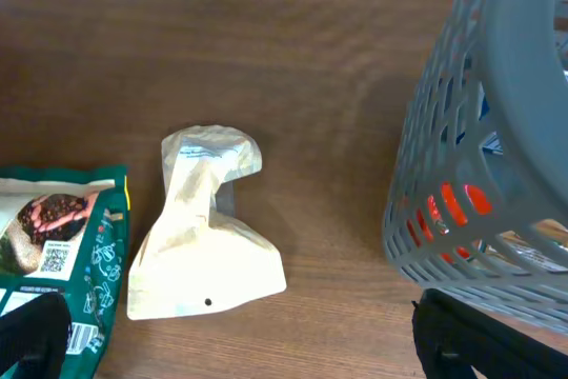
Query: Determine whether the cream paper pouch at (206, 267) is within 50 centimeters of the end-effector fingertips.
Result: yes
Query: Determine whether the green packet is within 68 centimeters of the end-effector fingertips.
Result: yes
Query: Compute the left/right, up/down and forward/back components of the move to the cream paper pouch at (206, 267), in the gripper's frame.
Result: left 4.1 centimeters, then down 13.2 centimeters, then forward 18.2 centimeters
